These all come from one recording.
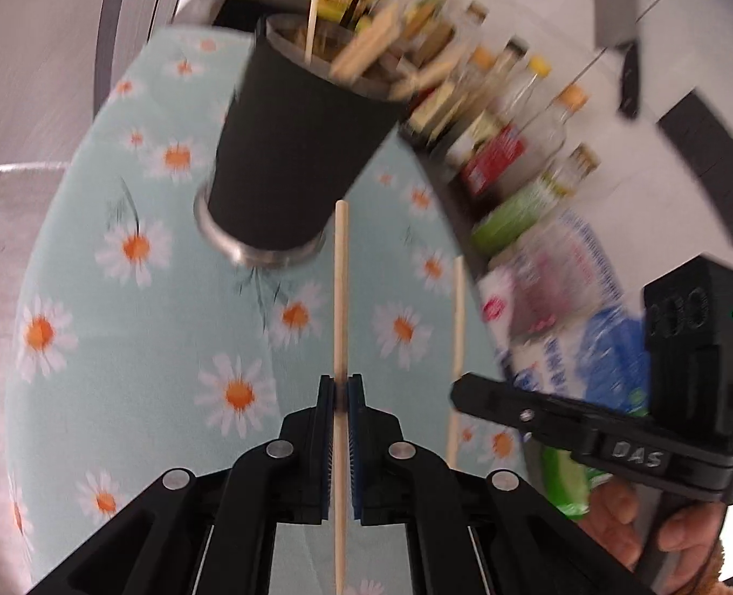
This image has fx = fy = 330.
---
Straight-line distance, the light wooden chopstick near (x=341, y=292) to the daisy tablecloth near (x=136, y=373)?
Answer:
It's about 14.9 cm.
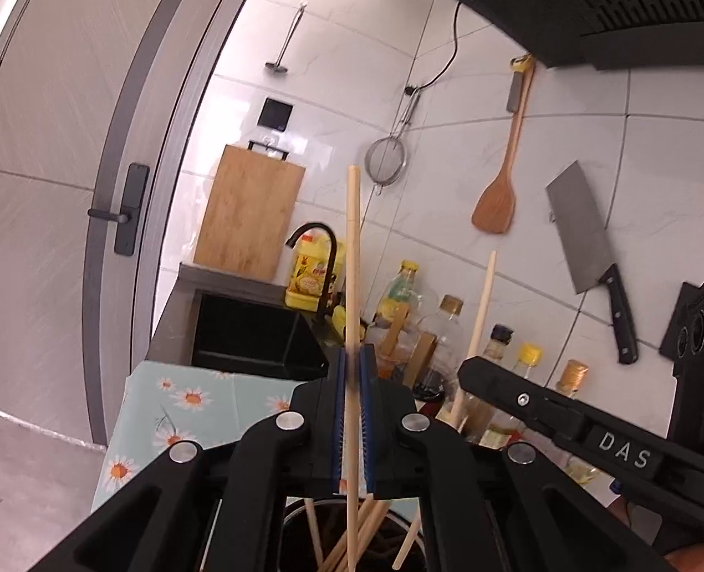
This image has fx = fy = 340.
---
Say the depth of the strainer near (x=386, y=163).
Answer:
Around 91.8 cm.
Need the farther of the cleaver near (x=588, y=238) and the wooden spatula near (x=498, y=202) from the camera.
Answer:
The wooden spatula sits farther back.
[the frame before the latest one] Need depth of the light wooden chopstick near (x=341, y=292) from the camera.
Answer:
About 12.5 cm.
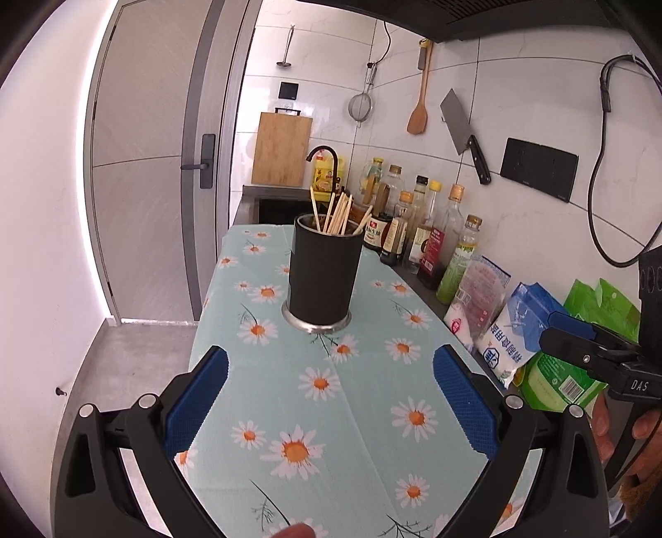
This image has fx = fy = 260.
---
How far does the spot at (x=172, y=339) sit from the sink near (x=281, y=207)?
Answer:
I'd say 108.2 cm.
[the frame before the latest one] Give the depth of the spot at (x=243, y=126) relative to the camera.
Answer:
About 88.3 cm.
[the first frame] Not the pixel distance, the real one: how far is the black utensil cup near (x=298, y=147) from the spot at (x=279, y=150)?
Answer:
Roughly 1.2 cm in a straight line.
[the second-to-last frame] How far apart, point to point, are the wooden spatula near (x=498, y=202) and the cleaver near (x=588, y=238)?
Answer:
Best guess: 20.6 cm.
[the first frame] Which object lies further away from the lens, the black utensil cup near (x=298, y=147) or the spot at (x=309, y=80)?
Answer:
The black utensil cup near (x=298, y=147) sits farther back.
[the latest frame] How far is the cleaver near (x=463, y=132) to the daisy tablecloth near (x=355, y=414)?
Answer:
Around 62.9 cm.
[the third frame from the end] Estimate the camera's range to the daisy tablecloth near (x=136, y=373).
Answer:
16.8 cm, roughly.
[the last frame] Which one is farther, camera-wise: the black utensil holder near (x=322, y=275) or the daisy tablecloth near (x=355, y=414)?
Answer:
Farther: the black utensil holder
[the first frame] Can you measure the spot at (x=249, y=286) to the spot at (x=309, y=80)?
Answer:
My estimate is 15.6 cm.
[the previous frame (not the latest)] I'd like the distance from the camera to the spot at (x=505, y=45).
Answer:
Maybe 57.5 cm.
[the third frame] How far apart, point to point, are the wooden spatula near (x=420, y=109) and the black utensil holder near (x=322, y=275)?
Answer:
Straight line: 65.5 cm.
